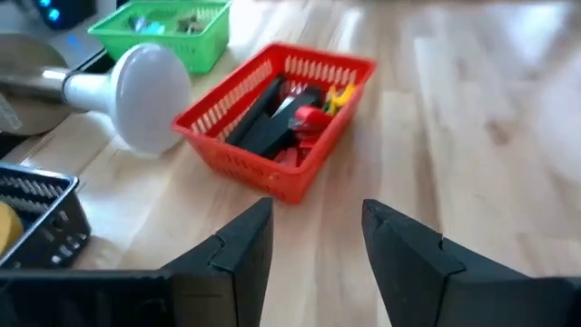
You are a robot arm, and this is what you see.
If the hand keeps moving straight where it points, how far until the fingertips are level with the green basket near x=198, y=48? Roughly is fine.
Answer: 285mm.
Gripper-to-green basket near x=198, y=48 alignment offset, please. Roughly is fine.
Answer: 126mm to the left; 68mm up.
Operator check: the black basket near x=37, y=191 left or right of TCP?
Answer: Left.
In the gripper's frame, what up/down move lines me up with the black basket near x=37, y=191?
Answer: 32mm down.
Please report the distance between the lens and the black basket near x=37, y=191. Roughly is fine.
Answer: 207mm.
